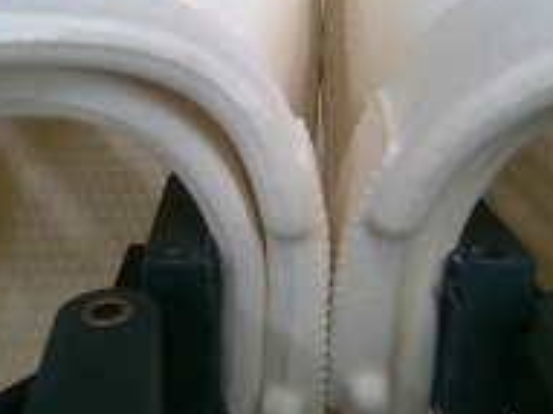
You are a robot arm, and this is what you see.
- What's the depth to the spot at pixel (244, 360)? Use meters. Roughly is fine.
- The spot at pixel (244, 360) has a depth from the camera of 0.08 meters.
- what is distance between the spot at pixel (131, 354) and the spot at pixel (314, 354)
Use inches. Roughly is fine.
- Taking depth into account, the spot at pixel (131, 354) and the spot at pixel (314, 354) are 1 inch apart.
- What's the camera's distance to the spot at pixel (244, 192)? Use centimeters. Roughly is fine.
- The estimated depth of the spot at pixel (244, 192) from the camera is 8 centimeters.
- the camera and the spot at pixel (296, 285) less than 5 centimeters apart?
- No
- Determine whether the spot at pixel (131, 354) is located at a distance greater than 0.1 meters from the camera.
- No
